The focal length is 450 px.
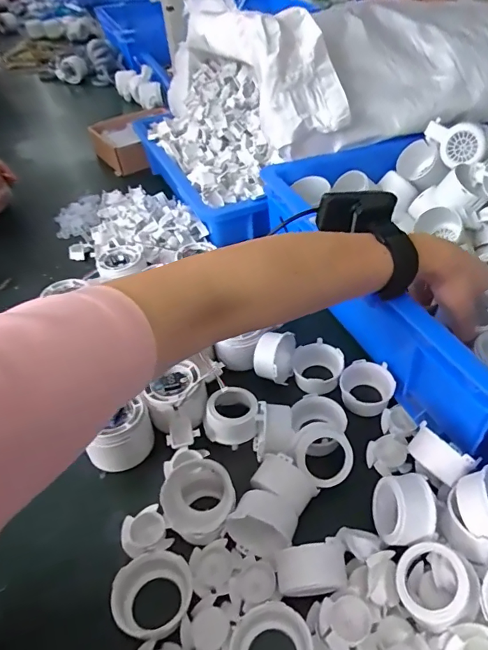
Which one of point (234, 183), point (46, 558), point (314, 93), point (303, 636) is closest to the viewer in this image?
point (303, 636)

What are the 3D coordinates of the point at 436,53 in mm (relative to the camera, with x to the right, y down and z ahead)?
(275, -388, 616)

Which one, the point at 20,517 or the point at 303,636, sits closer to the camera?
the point at 303,636

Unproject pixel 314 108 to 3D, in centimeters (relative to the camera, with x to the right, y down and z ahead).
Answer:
(9.0, -26.9, 55.3)

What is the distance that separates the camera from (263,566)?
1.134 ft

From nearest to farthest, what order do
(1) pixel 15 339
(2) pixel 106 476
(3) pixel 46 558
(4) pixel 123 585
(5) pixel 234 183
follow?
(1) pixel 15 339
(4) pixel 123 585
(3) pixel 46 558
(2) pixel 106 476
(5) pixel 234 183

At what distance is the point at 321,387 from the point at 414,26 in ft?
1.767

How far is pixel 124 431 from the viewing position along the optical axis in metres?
0.392

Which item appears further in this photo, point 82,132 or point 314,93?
point 82,132

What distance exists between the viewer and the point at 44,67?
4.157 feet

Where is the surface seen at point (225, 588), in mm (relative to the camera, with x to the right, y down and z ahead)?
(-12, 195, 333)

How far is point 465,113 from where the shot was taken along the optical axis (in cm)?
59.2

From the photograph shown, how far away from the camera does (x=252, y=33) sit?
52.4cm

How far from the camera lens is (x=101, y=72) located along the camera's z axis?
1.225 m

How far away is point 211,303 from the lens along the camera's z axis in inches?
11.37

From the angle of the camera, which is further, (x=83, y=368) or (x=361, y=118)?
(x=361, y=118)

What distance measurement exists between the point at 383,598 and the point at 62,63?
139.8 cm

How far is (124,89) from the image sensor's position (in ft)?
3.606

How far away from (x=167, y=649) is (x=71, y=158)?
128.9 cm

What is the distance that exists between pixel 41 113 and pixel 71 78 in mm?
119

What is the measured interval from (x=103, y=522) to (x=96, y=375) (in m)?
0.212

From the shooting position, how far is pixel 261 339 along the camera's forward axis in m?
0.464

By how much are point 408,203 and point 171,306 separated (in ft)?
1.453
